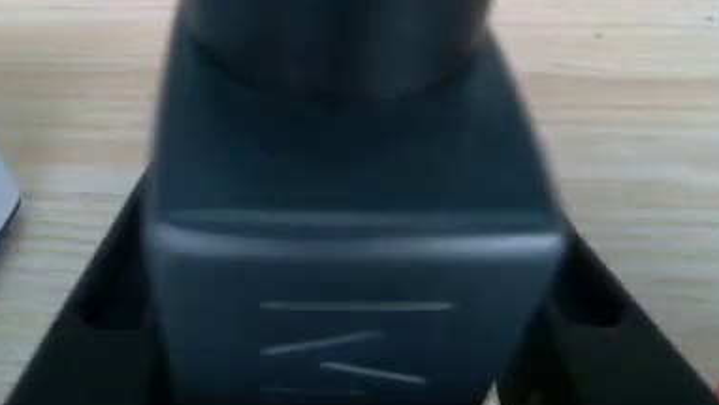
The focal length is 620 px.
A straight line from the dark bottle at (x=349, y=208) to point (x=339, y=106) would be 13mm long.
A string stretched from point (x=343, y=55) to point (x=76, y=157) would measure 158mm.
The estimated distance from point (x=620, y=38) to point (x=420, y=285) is 212mm.
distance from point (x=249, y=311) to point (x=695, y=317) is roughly 137mm
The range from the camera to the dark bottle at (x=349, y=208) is 58mm.
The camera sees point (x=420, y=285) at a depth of 61mm.
